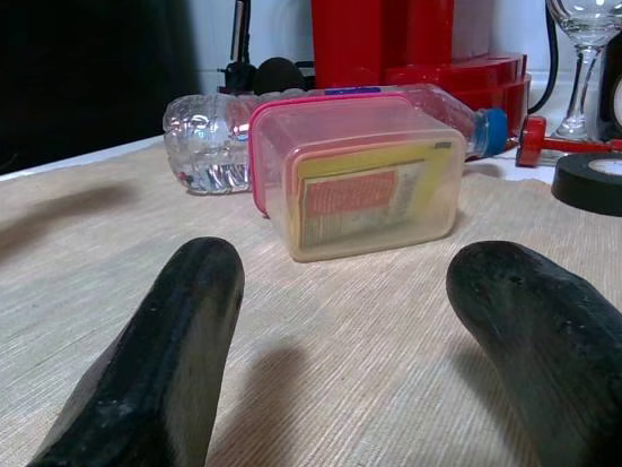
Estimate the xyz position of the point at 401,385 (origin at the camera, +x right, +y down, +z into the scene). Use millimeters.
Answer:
(25, 42, 125)

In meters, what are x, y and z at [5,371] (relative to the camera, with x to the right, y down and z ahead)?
(-0.093, 0.042, 0.139)

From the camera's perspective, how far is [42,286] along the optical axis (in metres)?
0.19

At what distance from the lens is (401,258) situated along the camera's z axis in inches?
7.82

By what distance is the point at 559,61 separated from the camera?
391mm

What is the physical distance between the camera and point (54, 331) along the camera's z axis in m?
0.16

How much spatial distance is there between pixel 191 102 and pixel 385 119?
13.2 centimetres

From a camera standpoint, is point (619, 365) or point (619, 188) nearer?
point (619, 365)

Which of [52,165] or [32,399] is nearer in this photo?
[32,399]

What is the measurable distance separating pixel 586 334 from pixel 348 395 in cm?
7.2

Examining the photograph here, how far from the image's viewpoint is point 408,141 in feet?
0.63

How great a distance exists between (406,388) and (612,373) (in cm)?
7.1

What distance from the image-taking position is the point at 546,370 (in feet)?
0.23

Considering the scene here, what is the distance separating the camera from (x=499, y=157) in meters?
0.34

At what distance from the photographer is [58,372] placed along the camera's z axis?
0.449 ft

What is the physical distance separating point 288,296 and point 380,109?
0.11 meters

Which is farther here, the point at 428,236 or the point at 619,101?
the point at 619,101

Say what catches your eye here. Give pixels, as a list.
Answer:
- clear bottle [227,131]
